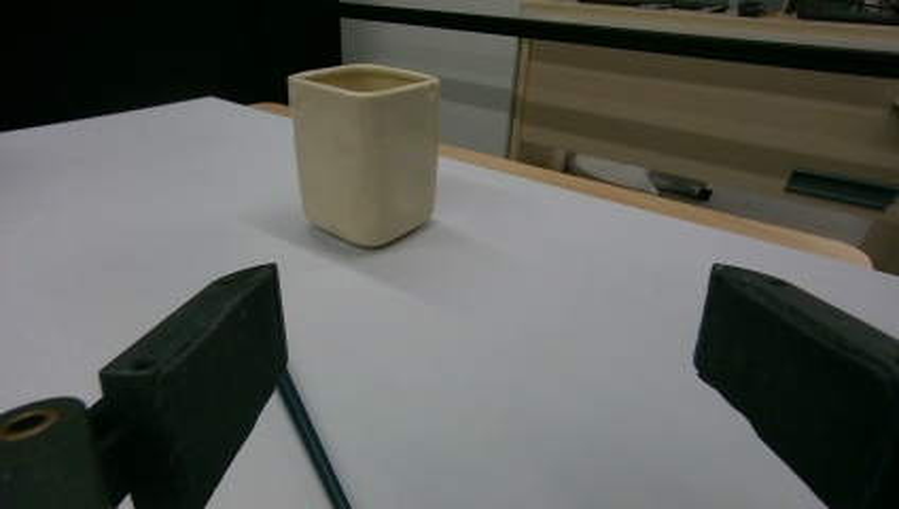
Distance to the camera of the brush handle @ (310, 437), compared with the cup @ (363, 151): closer.
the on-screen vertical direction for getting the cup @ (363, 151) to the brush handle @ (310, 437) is down
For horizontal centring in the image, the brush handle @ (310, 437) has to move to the right.
